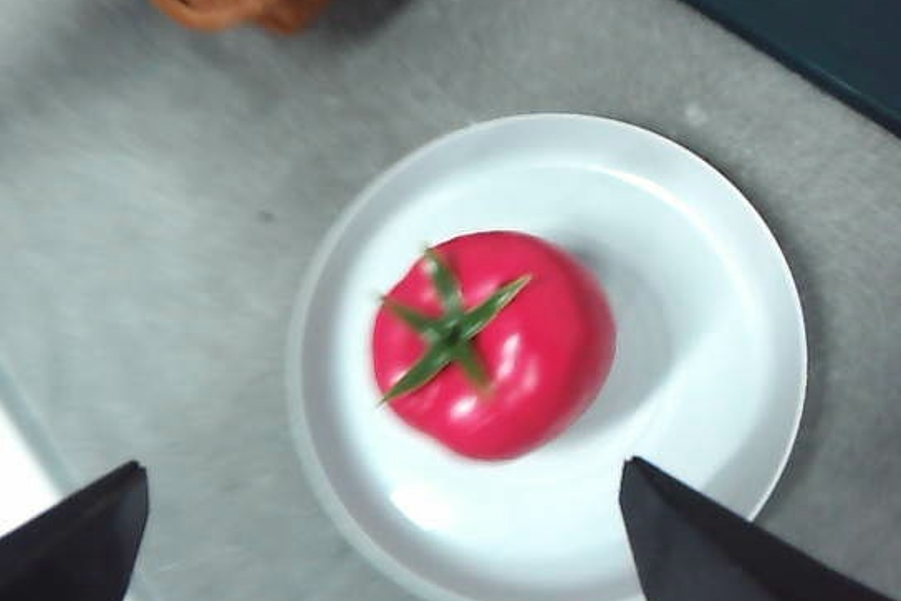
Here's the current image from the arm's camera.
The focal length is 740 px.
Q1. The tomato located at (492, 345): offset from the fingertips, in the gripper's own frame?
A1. right 33 mm / down 24 mm / forward 108 mm

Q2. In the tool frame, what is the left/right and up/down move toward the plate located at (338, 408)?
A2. left 19 mm / down 77 mm

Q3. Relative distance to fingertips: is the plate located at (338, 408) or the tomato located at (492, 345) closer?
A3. the tomato

